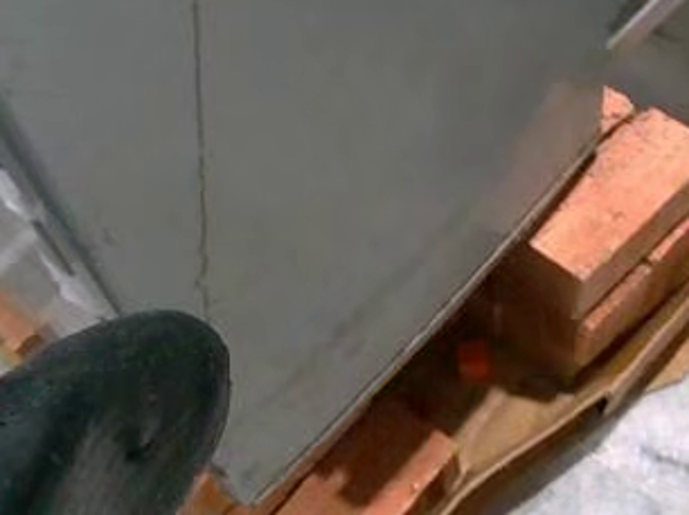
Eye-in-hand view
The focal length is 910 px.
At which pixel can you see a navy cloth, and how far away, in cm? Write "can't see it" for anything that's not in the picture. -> can't see it
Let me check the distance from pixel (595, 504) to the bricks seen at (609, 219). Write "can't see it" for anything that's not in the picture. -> 25.5 centimeters
